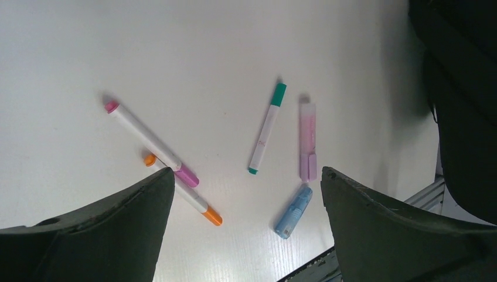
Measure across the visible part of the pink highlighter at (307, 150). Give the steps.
Actual span ≈ 11.7 cm
Endpoints: (307, 103), (308, 181)
Span in pixels = sqrt((308 - 307)^2 + (181 - 103)^2) = 78 px
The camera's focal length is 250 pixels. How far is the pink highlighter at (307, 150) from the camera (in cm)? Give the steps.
Depth = focal length * actual span / span in pixels = 250 * 11.7 / 78 = 37.5 cm
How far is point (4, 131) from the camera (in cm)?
19.6
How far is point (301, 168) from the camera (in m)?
0.379
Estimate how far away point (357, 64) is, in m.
0.411
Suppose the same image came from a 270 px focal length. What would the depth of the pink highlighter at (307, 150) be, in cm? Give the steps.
Depth = focal length * actual span / span in pixels = 270 * 11.7 / 78 = 40.5 cm
